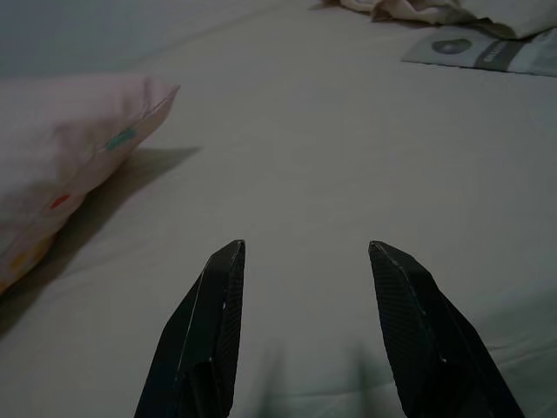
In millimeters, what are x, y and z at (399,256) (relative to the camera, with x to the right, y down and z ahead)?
(35, 15, 100)

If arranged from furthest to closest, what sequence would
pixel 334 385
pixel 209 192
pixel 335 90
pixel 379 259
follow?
pixel 335 90, pixel 209 192, pixel 334 385, pixel 379 259

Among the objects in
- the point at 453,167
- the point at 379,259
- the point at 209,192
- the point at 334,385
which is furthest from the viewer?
the point at 209,192

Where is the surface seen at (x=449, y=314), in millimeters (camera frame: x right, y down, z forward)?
(37, 24, 76)

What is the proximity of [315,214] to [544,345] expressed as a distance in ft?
0.63

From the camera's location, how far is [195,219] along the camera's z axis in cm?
36.3

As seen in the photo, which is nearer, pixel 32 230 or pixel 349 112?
pixel 32 230

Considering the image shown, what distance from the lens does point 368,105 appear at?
17.88 inches

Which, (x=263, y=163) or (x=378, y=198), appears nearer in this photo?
(x=378, y=198)

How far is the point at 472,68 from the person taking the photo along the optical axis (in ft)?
1.53

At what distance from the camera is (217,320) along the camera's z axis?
75 millimetres

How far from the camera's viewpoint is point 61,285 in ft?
1.11

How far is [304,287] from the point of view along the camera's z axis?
0.28m

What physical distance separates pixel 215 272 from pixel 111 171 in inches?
13.20

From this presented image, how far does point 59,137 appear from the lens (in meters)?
0.30

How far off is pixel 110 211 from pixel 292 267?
242mm

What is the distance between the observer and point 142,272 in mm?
325

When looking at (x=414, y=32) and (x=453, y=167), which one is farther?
(x=414, y=32)

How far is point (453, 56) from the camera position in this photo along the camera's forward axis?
495mm

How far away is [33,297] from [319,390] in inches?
11.18

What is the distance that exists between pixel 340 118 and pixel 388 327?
380 mm

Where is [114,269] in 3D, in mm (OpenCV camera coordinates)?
(-157, 64, 336)

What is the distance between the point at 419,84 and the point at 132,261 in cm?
41.3
